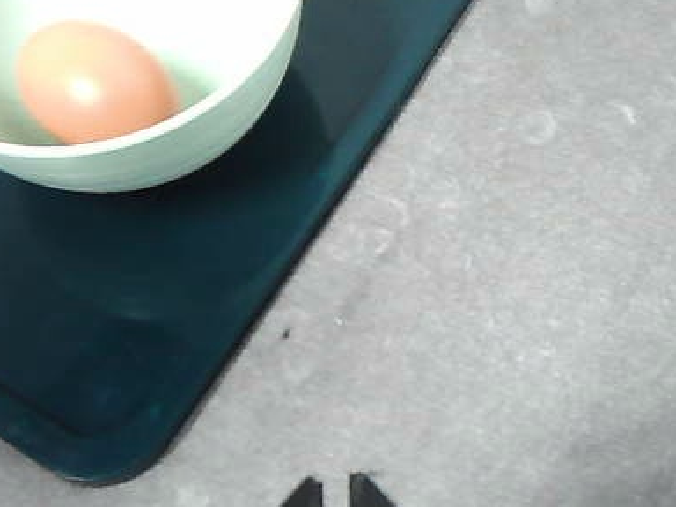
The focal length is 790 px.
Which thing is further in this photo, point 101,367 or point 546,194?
point 546,194

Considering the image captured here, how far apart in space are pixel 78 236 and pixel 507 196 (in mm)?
149

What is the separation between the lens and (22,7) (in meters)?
0.290

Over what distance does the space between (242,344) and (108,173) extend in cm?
6.8

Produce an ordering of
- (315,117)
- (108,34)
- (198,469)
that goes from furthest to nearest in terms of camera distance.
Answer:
(315,117), (108,34), (198,469)

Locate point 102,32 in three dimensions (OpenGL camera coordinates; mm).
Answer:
(-75, 71, -262)

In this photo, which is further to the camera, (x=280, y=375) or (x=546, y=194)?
(x=546, y=194)

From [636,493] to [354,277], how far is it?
10.9 centimetres

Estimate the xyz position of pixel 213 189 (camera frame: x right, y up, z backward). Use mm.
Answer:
(-44, 23, -282)

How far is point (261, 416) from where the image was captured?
0.247 m

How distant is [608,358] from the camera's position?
0.248 meters

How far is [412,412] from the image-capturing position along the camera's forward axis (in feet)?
0.802

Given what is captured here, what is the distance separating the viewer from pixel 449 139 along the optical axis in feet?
0.949

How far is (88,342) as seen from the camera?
0.846 ft

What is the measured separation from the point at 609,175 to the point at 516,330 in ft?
0.220

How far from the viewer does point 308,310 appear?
0.262m

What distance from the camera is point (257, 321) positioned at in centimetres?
26.2

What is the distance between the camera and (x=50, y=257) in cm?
27.4

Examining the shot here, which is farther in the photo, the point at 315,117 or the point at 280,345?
the point at 315,117

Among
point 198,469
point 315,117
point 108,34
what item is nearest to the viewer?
point 198,469

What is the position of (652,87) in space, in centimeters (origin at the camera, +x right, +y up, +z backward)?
(11.3, 6.0, -29.4)

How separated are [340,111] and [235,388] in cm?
10.9

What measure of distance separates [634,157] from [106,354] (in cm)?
19.1
